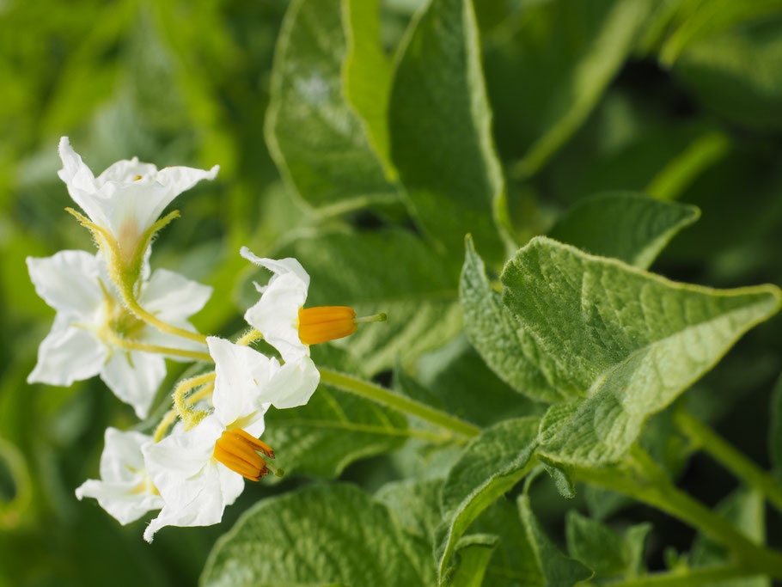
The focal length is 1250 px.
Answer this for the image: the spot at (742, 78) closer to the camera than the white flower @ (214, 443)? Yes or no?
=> no
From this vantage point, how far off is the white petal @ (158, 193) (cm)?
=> 18.4
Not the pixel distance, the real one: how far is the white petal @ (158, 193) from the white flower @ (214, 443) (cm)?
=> 4.0
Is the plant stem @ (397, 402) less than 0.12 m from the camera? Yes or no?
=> no
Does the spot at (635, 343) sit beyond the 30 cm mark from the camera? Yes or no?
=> no
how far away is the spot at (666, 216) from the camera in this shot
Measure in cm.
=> 19.8
